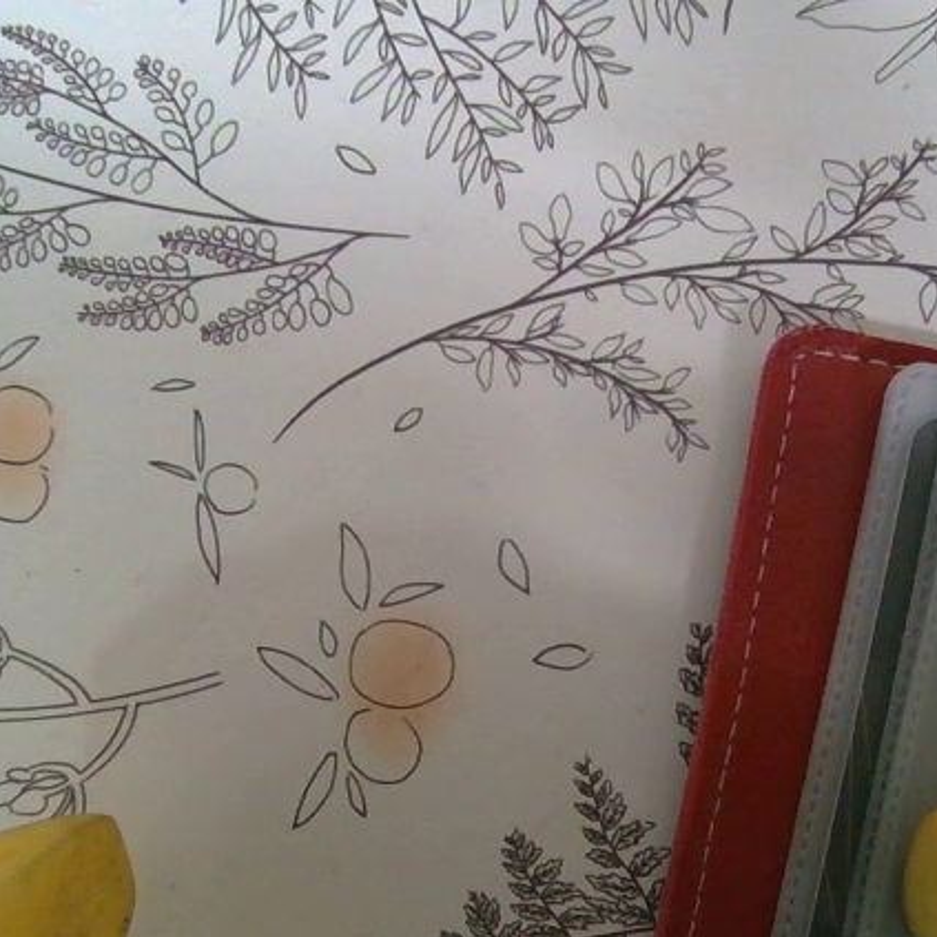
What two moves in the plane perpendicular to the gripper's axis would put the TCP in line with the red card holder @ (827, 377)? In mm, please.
Move 31 mm right and 45 mm up.
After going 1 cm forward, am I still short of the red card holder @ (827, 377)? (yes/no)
Yes
